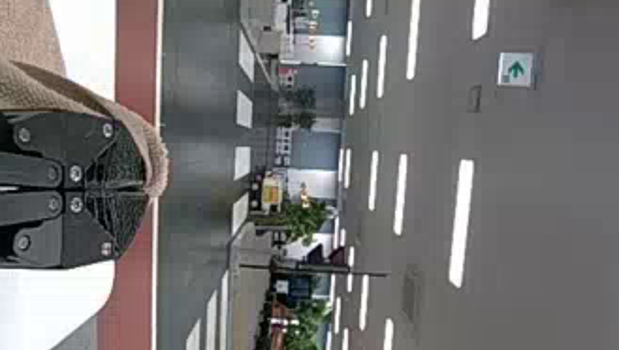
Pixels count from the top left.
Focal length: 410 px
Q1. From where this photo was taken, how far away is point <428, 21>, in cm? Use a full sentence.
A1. Looking through the camera, point <428, 21> is about 578.3 centimetres away.

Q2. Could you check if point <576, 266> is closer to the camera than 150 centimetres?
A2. Nope.

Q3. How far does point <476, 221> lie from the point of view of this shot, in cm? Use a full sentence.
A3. In this image, the depth of point <476, 221> is roughly 386.3 centimetres.

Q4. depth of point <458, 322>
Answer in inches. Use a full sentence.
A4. From the lens, point <458, 322> is about 162.2 inches away.

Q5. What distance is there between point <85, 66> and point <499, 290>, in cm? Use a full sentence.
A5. The segment joining point <85, 66> and point <499, 290> has a length of 358.5 centimetres.

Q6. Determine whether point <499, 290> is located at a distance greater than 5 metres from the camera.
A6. Nope.

